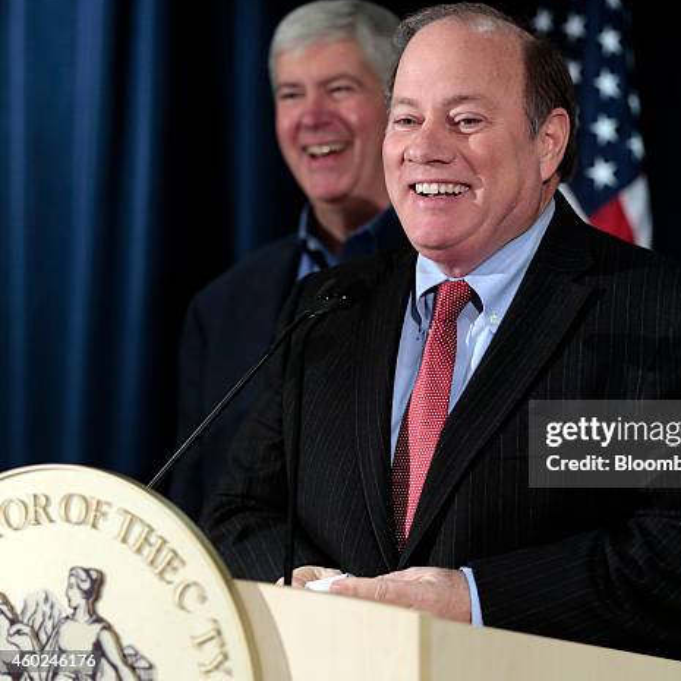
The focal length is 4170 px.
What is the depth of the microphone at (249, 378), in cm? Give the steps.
Opposite edges: (146, 484), (345, 292)
Physical span parallel to the image plane: about 22.2 cm
Apparent span = sqrt((345 - 146)^2 + (484 - 292)^2) = 277 px
Depth = focal length * physical span / apparent span = 4170 * 22.2 / 277 = 334.2 cm
